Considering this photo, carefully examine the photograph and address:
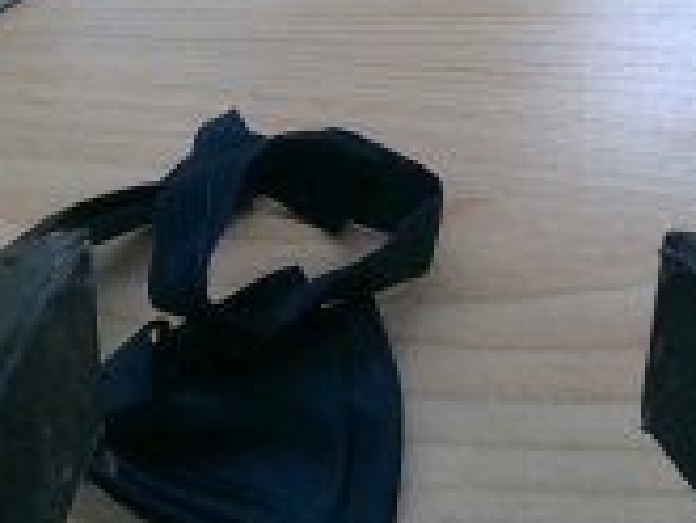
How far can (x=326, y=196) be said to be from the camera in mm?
177

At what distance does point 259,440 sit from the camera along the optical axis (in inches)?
5.62

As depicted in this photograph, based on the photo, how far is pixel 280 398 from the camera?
14.5 centimetres

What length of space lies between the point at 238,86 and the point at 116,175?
37mm

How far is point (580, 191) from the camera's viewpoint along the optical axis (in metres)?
0.18

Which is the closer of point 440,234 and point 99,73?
point 440,234

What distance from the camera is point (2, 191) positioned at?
0.654ft

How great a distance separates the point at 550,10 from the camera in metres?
0.22

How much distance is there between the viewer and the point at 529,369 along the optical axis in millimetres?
158

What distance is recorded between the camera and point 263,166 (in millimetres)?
173

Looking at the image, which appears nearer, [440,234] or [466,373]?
[466,373]

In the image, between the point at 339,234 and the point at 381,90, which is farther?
the point at 381,90

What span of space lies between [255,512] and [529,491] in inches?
1.69

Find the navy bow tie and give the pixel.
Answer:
[276, 377]

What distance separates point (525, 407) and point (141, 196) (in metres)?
0.09

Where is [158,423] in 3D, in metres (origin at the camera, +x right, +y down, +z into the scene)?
(-0.030, 0.025, 0.141)

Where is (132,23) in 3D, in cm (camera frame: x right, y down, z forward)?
(-5.7, -6.3, 23.7)

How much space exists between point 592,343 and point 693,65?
0.263 feet
